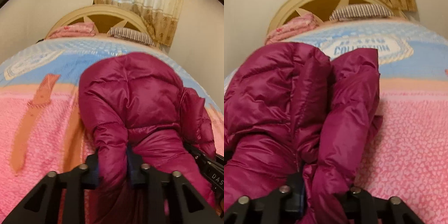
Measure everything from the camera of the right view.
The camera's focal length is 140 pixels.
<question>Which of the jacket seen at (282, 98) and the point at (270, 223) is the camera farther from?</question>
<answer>The jacket seen at (282, 98)</answer>
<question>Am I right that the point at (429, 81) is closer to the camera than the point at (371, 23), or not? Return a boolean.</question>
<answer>True</answer>
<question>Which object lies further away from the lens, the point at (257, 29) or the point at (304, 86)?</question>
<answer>The point at (257, 29)</answer>
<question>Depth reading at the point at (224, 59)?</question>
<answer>53.8 inches</answer>
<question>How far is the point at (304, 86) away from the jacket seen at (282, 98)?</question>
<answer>1.3 inches</answer>
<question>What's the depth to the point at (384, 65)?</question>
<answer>10.9 inches</answer>
